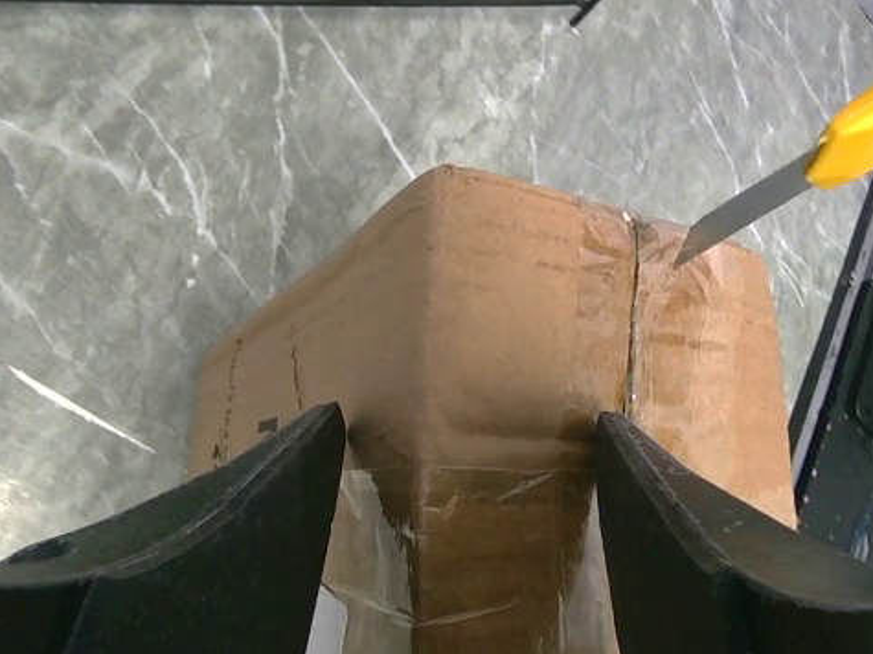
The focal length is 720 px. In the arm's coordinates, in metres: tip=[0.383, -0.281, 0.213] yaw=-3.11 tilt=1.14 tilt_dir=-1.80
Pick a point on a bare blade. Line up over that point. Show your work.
Bare blade: at (783, 184)
Where the gripper would land: (465, 426)
Gap right in the picture ≈ 0.042 m
Gap up in the picture ≈ 0.045 m
Picture right, in the arm's axes = (cos(yaw), sin(yaw)) = (cos(-3.11), sin(-3.11)) = (-1.000, -0.032)
Picture up, in the arm's axes = (-sin(yaw), cos(yaw)) = (0.032, -1.000)
Move = gap right · picture right + gap up · picture up = 0.042 · (-1.000, -0.032) + 0.045 · (0.032, -1.000) = (-0.041, -0.046) m
Target = tip + move = (0.383, -0.281) + (-0.041, -0.046) = (0.342, -0.327) m
Length of the move = √((-0.041)² + (-0.046)²) = 0.062 m
Lined up before the move (within 0.02 m)? 0.062 ≥ 0.02, so no
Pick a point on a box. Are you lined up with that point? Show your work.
Box: at (498, 309)
Where the gripper would land: (465, 426)
Gap right in the picture ≈ -0.002 m
Gap up in the picture ≈ 0.020 m
Picture right, in the arm's axes = (cos(yaw), sin(yaw)) = (cos(-3.11), sin(-3.11)) = (-1.000, -0.032)
Picture up, in the arm's axes = (-sin(yaw), cos(yaw)) = (0.032, -1.000)
Move = gap right · picture right + gap up · picture up = -0.002 · (-1.000, -0.032) + 0.020 · (0.032, -1.000) = (0.003, -0.020) m
Target = tip + move = (0.383, -0.281) + (0.003, -0.020) = (0.386, -0.301) m
Length of the move = √(0.003² + (-0.020)²) = 0.02022 m
Lined up (within 0.02 m)? 0.02022 ≥ 0.02, so no
